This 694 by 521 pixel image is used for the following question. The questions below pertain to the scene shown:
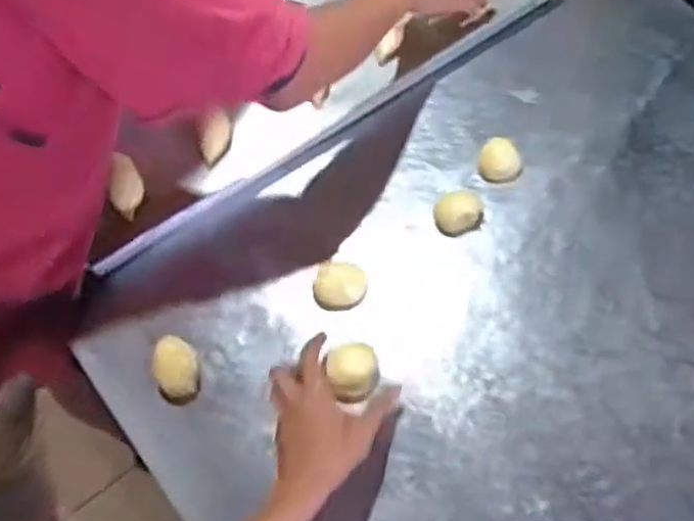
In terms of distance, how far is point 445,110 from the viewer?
0.805m

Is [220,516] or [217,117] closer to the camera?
[220,516]

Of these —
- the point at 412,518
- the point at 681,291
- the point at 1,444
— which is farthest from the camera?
the point at 1,444

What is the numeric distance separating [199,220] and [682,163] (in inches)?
22.40

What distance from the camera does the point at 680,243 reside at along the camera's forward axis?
0.715 meters

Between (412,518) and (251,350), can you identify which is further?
(251,350)

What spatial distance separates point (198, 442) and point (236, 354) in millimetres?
94

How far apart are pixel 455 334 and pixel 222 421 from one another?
0.254 m

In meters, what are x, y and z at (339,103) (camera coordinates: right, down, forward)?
(-0.005, -0.197, 0.840)

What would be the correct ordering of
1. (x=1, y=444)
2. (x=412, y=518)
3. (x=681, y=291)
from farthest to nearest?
(x=1, y=444) > (x=681, y=291) > (x=412, y=518)

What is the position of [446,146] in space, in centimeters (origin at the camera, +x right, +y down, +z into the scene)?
(12.0, -13.5, 77.5)

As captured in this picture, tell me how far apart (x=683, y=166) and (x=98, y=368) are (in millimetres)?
684

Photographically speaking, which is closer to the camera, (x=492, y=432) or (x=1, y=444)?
(x=492, y=432)

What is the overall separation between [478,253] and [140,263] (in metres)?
0.369

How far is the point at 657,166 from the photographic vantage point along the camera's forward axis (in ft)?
2.471

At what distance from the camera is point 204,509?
0.662 metres

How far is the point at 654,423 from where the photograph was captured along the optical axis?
2.068ft

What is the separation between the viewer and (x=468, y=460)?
2.066 feet

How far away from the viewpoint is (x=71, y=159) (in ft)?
2.252

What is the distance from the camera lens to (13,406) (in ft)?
2.460

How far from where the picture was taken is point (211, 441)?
2.239ft

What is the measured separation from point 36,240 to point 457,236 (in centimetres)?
43.0

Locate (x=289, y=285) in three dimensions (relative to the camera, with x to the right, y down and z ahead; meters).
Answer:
(-0.059, 0.028, 0.734)
